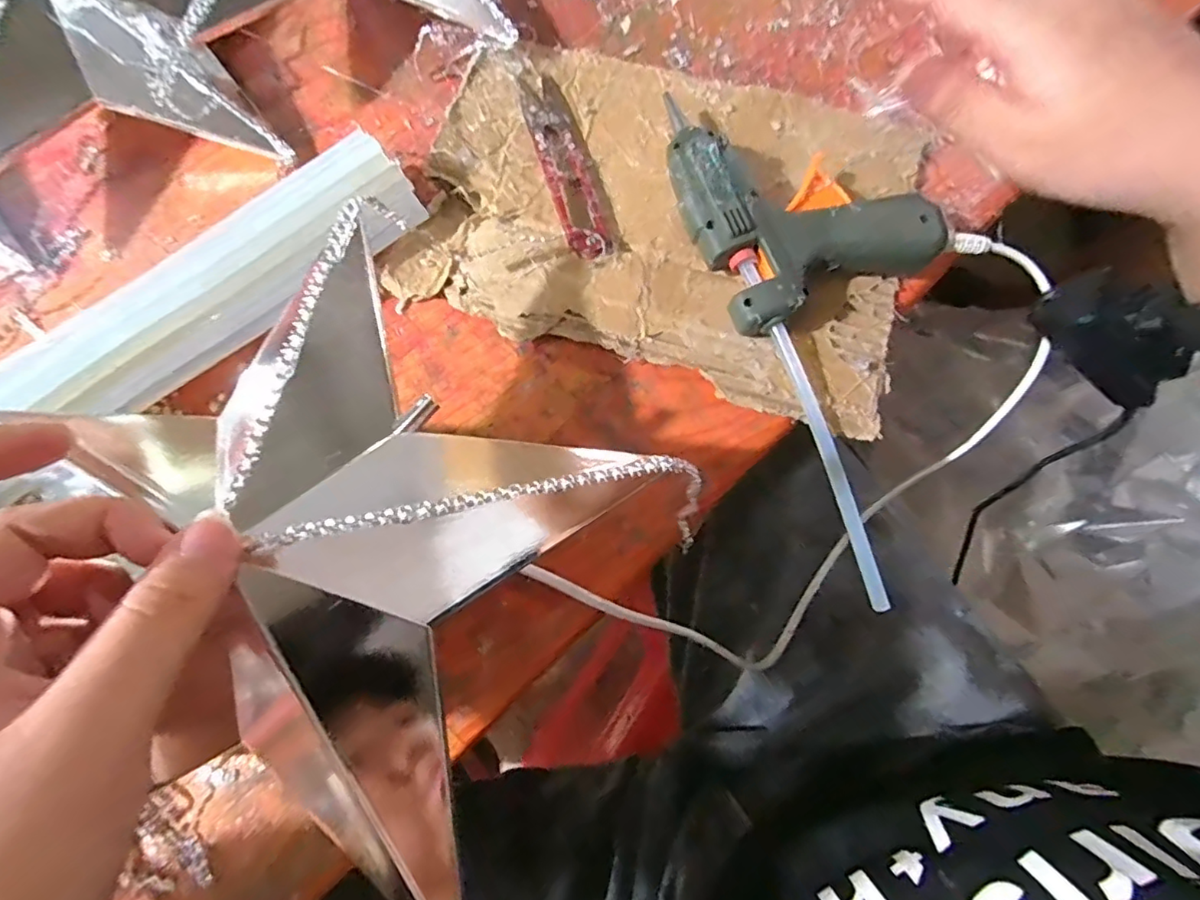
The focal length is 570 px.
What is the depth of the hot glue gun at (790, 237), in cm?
29.3
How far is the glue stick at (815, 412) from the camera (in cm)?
27.9
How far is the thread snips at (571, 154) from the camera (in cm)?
31.0
